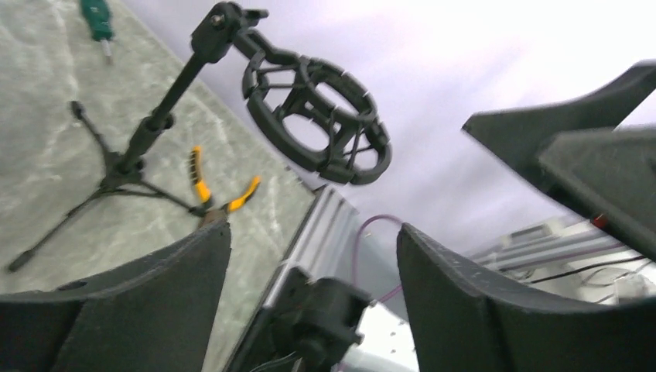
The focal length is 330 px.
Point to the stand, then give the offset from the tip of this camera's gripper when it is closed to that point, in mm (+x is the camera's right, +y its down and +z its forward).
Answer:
(155, 125), offset (-139, -71, 131)

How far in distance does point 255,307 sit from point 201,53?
1.151 feet

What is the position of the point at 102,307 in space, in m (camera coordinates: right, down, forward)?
(-0.042, 0.022, 0.062)

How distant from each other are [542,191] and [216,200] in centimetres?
39.9

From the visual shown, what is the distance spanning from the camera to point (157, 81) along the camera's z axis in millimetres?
489

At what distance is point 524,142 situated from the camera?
211mm

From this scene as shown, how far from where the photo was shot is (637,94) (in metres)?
0.198

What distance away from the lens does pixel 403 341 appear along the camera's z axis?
0.363 meters

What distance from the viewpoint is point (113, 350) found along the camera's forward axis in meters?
0.065

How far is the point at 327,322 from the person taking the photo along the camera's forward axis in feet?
1.157

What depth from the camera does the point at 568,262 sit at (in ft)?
1.801

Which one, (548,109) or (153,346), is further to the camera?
(548,109)

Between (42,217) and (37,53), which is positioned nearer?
(42,217)

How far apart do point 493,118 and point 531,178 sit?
0.155ft

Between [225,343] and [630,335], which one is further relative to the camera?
[225,343]

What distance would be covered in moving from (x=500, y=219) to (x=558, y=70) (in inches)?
10.60

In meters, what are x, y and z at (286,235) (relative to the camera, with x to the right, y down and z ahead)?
(-0.066, 0.077, 0.543)

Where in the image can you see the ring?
(317,116)

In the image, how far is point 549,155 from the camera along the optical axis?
12.2cm
